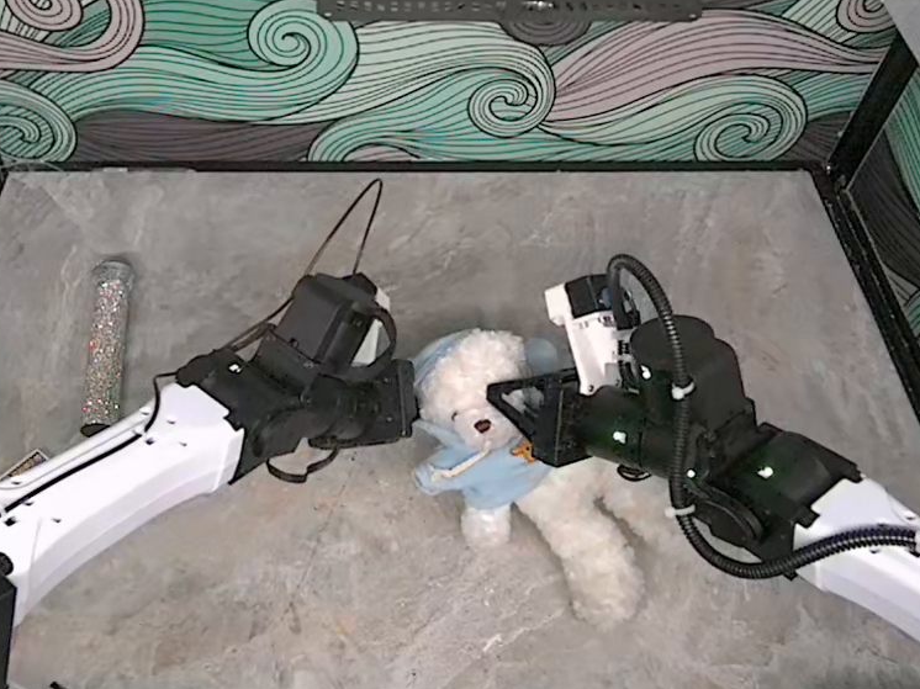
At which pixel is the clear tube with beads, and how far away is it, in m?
(110, 280), 1.055 m
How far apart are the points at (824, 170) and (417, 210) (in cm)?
58.1
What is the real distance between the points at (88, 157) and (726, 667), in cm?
99.5
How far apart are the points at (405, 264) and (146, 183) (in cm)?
37.8
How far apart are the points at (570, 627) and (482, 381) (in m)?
0.271
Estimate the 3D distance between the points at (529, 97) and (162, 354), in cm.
58.3
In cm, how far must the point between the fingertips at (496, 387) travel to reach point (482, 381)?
2.0
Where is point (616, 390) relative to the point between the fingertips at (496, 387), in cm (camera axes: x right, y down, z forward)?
8.1, -1.3, -9.1
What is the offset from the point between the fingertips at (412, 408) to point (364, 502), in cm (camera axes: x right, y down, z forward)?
-4.6, 11.3, 8.6
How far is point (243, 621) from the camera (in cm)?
84.9
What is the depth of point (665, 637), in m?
0.840
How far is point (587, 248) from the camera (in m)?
1.134
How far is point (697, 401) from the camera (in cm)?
58.5
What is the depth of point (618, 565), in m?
0.815
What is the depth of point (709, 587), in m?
0.869
